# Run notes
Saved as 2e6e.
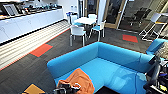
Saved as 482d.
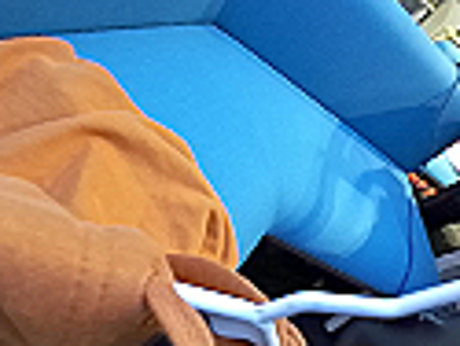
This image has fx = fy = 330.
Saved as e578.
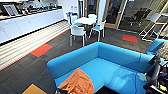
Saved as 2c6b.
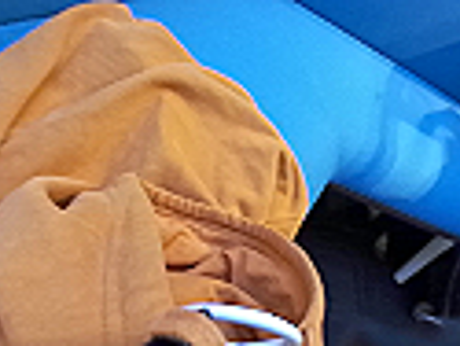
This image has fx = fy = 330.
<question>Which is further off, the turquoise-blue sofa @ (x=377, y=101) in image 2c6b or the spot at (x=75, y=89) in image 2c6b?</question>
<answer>The turquoise-blue sofa @ (x=377, y=101) in image 2c6b</answer>
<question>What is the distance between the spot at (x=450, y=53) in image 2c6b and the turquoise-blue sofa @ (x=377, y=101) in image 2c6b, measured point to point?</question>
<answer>Roughly 0.361 meters</answer>
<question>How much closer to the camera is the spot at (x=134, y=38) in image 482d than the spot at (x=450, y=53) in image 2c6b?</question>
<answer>0.259 meters</answer>
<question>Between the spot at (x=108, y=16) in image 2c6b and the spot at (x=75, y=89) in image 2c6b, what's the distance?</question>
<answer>Roughly 0.142 meters</answer>
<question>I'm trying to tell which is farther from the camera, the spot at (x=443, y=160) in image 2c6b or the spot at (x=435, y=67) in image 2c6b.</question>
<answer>The spot at (x=435, y=67) in image 2c6b</answer>
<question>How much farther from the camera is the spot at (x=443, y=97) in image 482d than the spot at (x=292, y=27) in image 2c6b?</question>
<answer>0.162 meters</answer>
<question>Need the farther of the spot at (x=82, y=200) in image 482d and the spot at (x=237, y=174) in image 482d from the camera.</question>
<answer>The spot at (x=237, y=174) in image 482d</answer>
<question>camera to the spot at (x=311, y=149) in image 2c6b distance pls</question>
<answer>Roughly 0.625 meters</answer>
